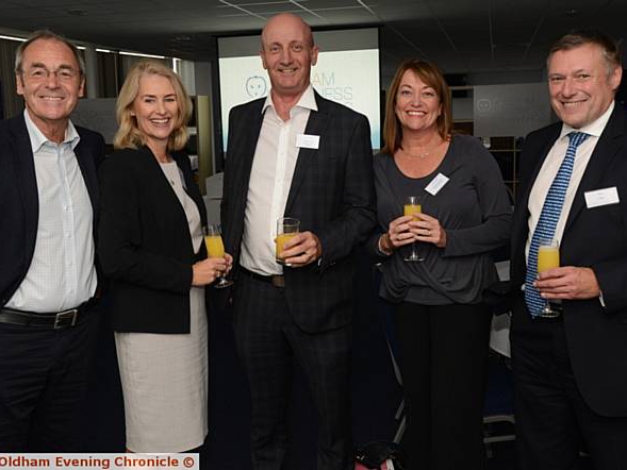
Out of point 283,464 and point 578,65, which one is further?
point 283,464

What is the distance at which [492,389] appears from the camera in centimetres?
263

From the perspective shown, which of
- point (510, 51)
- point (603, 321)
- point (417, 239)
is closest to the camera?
point (603, 321)

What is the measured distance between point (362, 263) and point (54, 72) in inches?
190

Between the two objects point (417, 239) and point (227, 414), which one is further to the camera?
point (227, 414)

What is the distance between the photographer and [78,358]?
2072 mm

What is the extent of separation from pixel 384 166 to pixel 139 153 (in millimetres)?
848

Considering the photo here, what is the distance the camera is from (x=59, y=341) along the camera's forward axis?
198 centimetres

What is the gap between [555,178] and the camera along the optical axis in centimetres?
189

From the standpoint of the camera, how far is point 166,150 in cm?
217

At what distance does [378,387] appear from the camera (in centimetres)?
364

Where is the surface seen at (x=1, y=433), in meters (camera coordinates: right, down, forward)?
(-0.95, 0.61, 1.96)

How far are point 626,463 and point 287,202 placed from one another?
1277 millimetres

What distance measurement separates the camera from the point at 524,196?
2015mm

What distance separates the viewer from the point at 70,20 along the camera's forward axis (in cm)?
904

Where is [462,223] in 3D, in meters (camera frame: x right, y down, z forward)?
(0.51, -0.04, 2.18)

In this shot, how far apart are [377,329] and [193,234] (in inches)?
111

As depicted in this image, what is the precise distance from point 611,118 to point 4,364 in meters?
1.90

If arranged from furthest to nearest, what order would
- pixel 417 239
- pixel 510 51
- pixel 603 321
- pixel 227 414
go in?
pixel 510 51, pixel 227 414, pixel 417 239, pixel 603 321

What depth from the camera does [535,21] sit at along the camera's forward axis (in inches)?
395

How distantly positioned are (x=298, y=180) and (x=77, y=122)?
246 inches

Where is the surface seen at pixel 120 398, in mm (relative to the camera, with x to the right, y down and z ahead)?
(-1069, 907, 3561)
